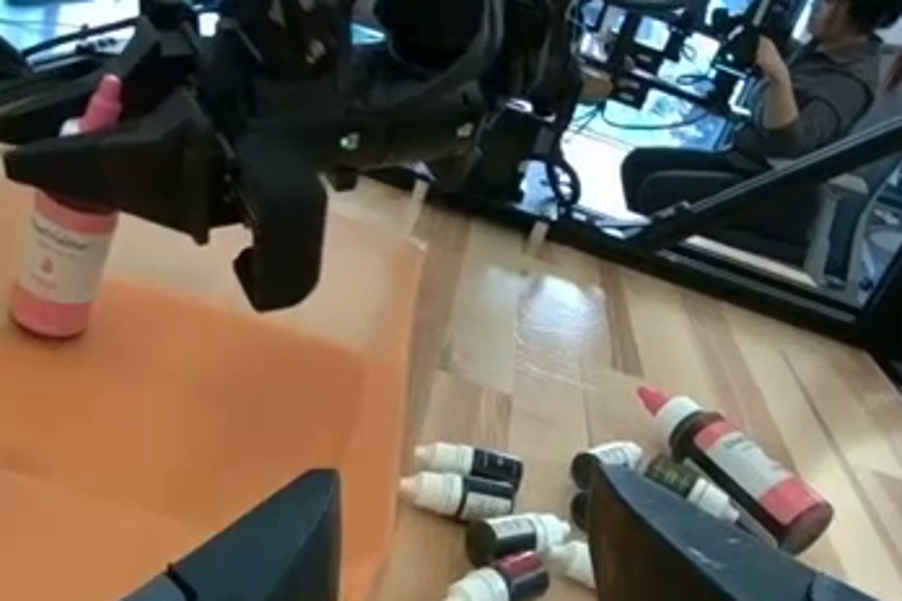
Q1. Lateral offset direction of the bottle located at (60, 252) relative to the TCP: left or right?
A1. left

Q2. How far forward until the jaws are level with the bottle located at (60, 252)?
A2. approx. 25.1 centimetres

